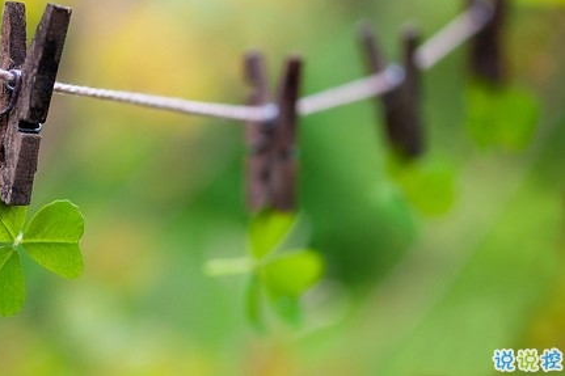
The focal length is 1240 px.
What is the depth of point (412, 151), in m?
0.31
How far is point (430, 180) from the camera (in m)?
0.30
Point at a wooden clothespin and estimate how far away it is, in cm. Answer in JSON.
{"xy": [24, 98], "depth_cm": 19.9}
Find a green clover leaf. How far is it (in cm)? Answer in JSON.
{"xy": [5, 258], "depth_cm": 20.8}
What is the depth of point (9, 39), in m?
0.20
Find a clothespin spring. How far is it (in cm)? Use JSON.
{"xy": [13, 94], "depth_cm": 20.2}
